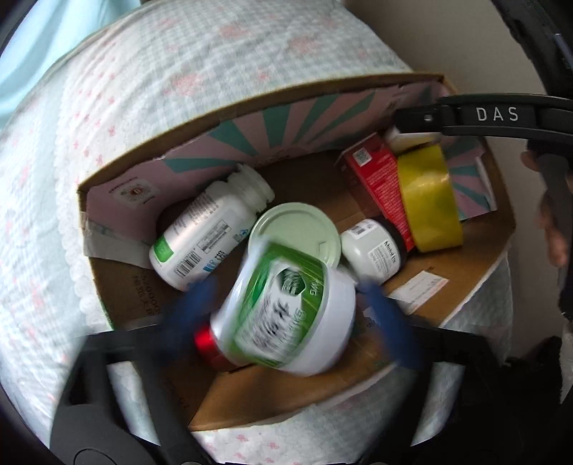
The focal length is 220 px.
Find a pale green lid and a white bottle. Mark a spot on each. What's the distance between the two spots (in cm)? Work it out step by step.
Pale green lid: at (301, 226), depth ≈ 16.1 cm
White bottle: at (219, 218), depth ≈ 14.7 cm
Offset in the image plane ≈ 5.7 cm
Depth offset = 16.1 − 14.7 = 1.4 cm
Total distance = √(offset in the image plane² + depth offset²) = √(5.7² + 1.4²) = 5.9 cm
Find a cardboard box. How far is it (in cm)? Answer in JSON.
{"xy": [249, 394], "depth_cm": 10.6}
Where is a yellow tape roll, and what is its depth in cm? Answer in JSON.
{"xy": [426, 189], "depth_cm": 14.0}
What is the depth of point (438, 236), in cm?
14.6
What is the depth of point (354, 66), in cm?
24.0
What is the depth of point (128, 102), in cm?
20.0
